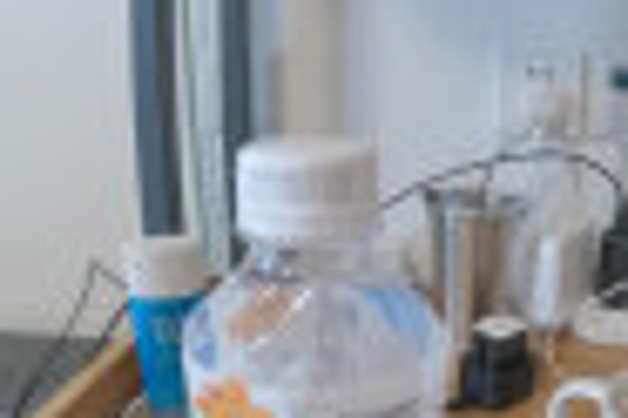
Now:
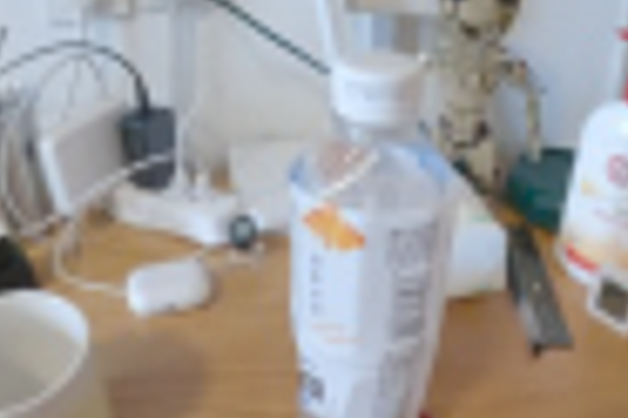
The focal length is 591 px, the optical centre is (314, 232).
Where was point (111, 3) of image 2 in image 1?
[566, 124]
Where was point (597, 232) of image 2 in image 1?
out of view
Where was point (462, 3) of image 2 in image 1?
out of view
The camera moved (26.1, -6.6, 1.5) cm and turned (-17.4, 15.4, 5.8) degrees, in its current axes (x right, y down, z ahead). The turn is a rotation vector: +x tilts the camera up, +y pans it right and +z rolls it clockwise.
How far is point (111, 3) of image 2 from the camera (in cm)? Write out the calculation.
Same point in image 1: (566, 124)
Lens distortion: too large to triangulate
Depth by eye ~ 48.4 cm
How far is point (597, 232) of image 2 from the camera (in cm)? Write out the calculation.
Same point in image 1: out of view, so can't triangulate
Depth by eye ~ 38.7 cm
